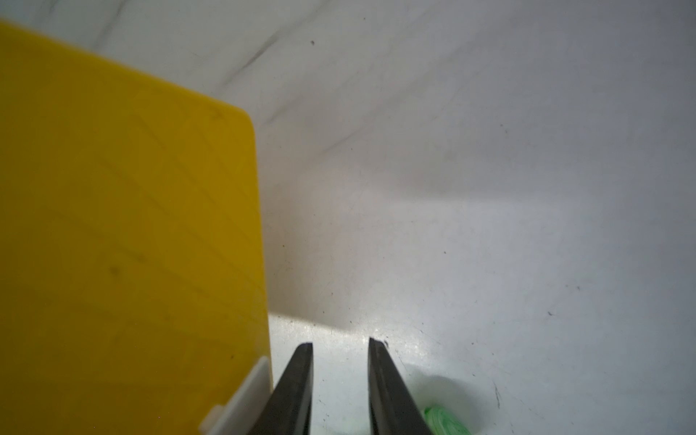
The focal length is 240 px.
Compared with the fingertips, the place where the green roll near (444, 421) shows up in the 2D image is lower.
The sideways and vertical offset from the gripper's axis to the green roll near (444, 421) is 0.063 meters right and 0.083 meters down.
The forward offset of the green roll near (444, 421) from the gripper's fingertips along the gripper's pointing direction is 0.019 meters.
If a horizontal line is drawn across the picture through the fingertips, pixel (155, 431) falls below it.
